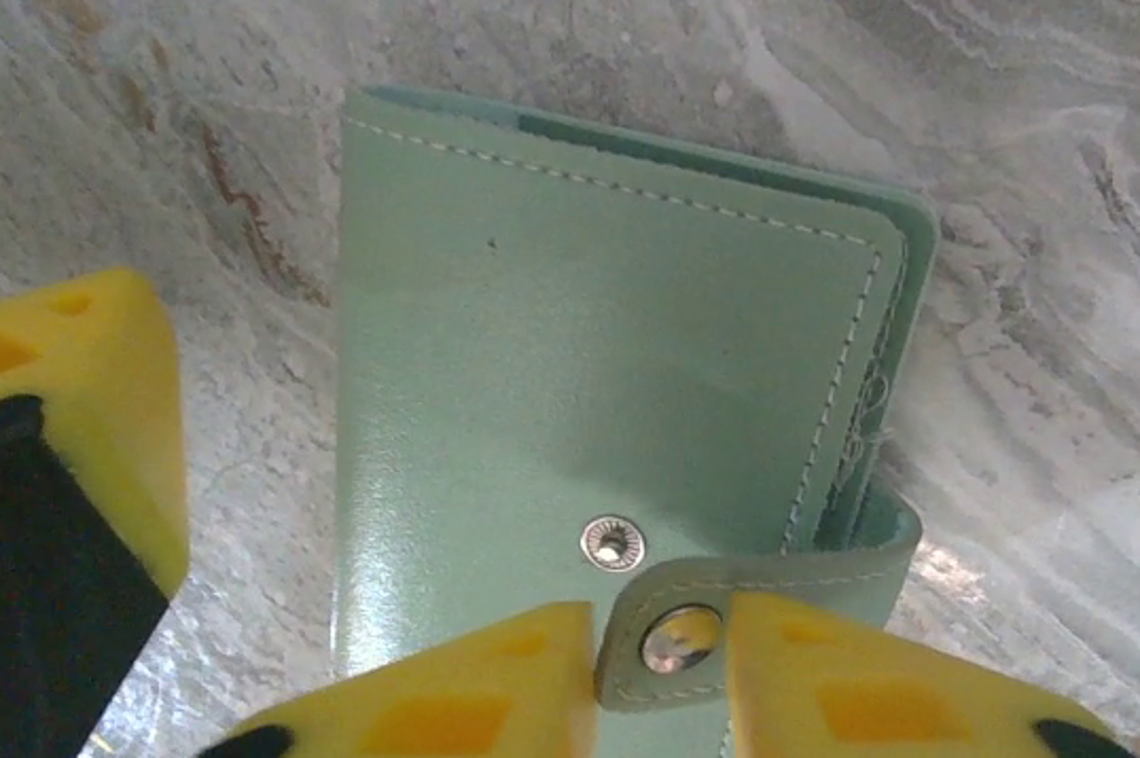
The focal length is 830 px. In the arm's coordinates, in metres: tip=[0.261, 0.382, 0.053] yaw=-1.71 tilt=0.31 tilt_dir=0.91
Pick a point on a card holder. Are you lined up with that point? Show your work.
Card holder: at (609, 346)
Spot straight below the gripper: (662, 635)
Error right in the picture: about -0.011 m
Error up in the picture: about 0.028 m
Picture right, in the arm's axes = (cos(yaw), sin(yaw)) = (cos(-1.71), sin(-1.71)) = (-0.139, -0.990)
Picture up, in the arm's axes = (-sin(yaw), cos(yaw)) = (0.990, -0.139)
Move = error right * picture right + error up * picture up = -0.011 * (-0.139, -0.990) + 0.028 * (0.990, -0.139) = (0.029, 0.007) m
Goal = tip + move = (0.261, 0.382) + (0.029, 0.007) = (0.290, 0.389) m
Distance to move = sqrt(0.029^2 + 0.007^2) = 0.030 m
Lined up (within 0.02 m)? 0.030 >= 0.02, so no
